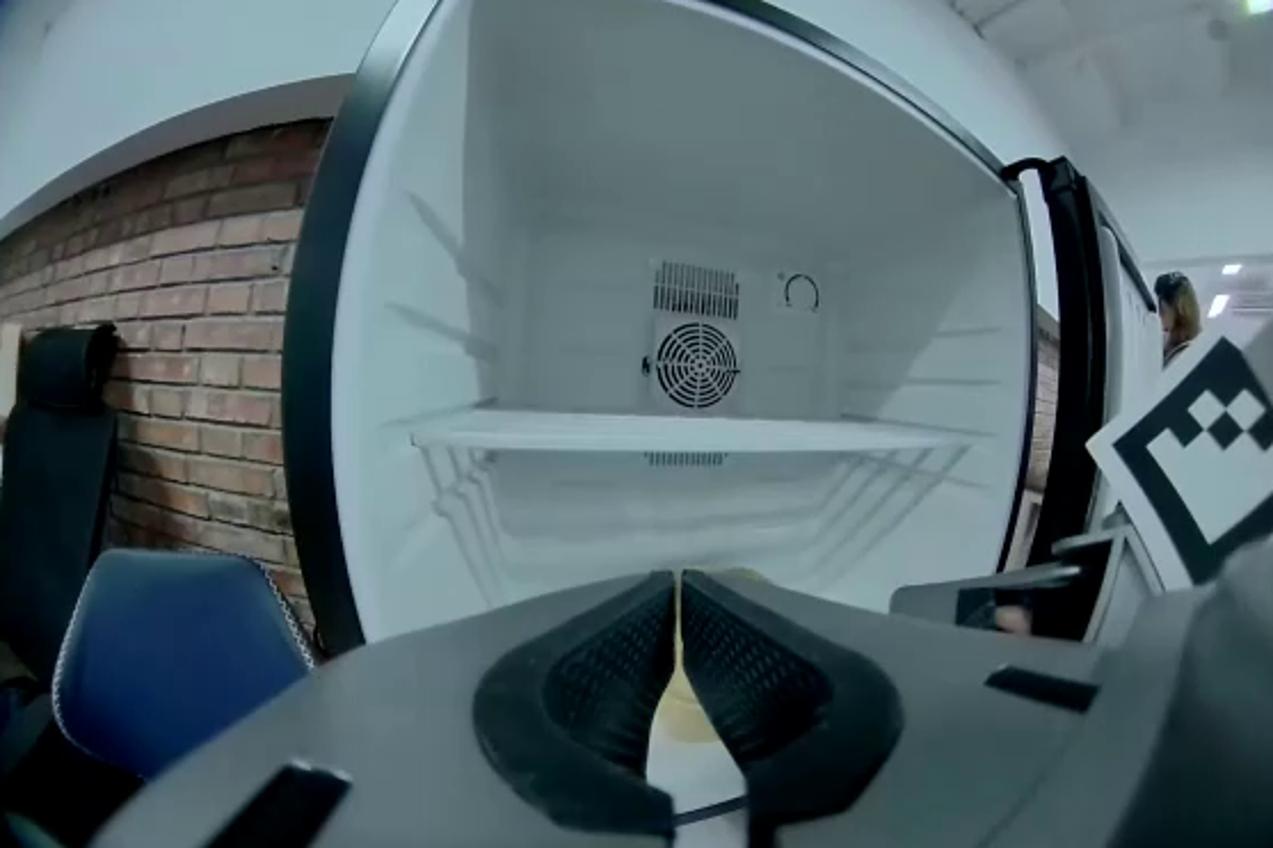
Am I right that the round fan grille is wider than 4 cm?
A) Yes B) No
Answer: A
